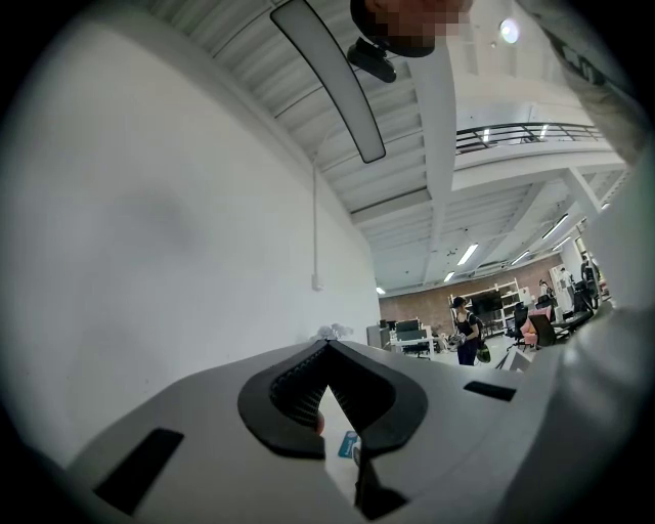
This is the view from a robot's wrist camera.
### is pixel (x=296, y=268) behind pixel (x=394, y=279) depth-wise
No.

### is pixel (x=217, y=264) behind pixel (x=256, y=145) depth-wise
No.

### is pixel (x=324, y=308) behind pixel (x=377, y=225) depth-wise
No.

